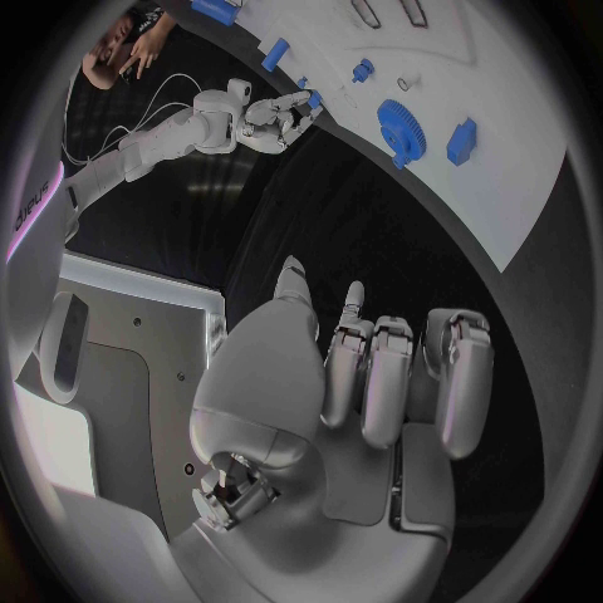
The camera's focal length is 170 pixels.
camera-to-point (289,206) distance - 88.3 cm
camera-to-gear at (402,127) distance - 11.6 cm
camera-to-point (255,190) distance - 113.3 cm
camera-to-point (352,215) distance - 56.3 cm
